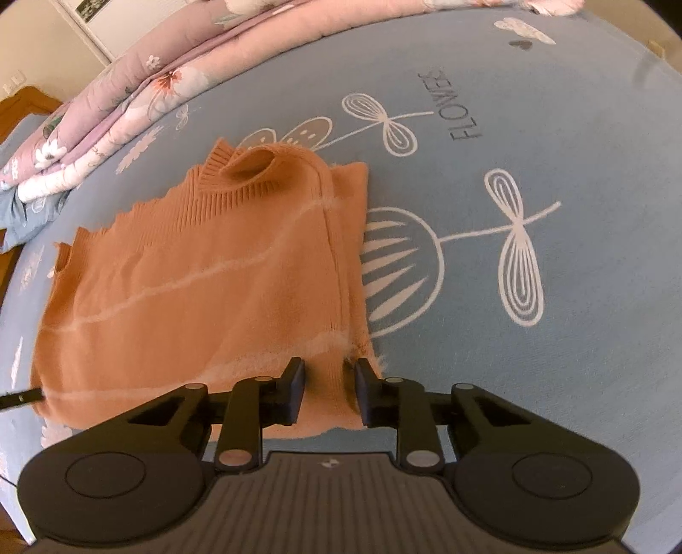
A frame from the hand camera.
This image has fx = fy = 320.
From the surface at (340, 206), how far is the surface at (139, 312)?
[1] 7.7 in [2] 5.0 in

[1] 7.7 in

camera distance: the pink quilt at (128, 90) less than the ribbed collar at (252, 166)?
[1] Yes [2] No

[2] No

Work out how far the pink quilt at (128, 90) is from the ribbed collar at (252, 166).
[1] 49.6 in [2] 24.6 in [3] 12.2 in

[2] 24.6 in

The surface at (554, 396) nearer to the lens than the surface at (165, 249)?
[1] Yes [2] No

[1] Yes

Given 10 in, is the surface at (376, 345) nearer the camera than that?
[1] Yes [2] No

[1] Yes

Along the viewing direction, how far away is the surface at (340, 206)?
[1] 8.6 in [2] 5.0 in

[1] 8.6 in

